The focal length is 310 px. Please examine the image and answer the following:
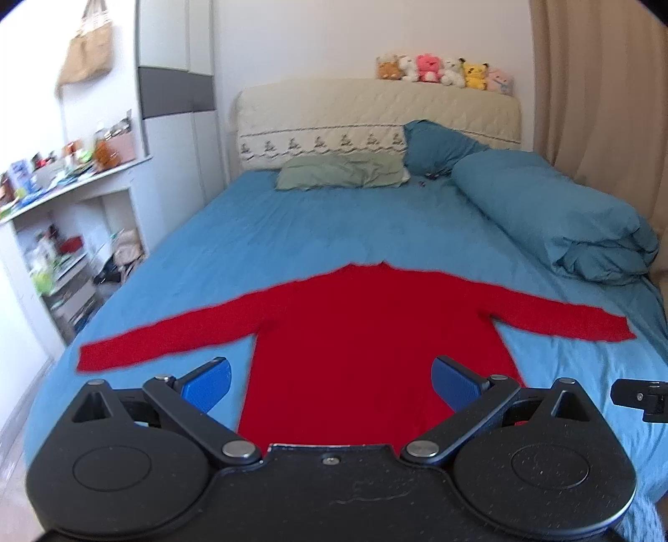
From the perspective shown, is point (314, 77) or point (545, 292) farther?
point (314, 77)

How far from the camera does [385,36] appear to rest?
1.426 metres

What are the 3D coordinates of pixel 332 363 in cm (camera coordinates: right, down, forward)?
(0.0, 11.7, 48.8)

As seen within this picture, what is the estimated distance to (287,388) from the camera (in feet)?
1.467

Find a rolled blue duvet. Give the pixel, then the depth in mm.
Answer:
[555,213], 674 mm

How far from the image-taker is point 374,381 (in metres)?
0.452

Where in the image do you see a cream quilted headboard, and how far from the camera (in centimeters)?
(375, 113), 160.1 centimeters

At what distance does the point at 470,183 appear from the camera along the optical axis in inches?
44.72

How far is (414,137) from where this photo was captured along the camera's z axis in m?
1.569

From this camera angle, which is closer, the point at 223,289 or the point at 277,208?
the point at 223,289

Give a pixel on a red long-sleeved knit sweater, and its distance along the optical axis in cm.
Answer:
(354,329), 55.6 cm

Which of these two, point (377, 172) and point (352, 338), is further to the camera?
point (377, 172)

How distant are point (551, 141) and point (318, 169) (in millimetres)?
1154

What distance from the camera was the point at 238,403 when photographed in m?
0.425

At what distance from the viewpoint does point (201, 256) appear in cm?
84.5

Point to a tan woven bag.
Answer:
(86, 46)

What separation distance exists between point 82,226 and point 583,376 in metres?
1.704

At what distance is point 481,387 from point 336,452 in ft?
0.195

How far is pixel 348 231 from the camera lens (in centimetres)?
95.6

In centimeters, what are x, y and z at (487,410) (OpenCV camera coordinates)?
(4.3, 3.3, 7.3)

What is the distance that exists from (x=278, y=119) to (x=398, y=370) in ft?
5.716

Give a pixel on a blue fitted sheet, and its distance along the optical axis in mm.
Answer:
(292, 233), 968 mm

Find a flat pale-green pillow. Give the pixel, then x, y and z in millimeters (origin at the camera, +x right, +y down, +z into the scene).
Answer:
(340, 171), at (35, -574, 1422)
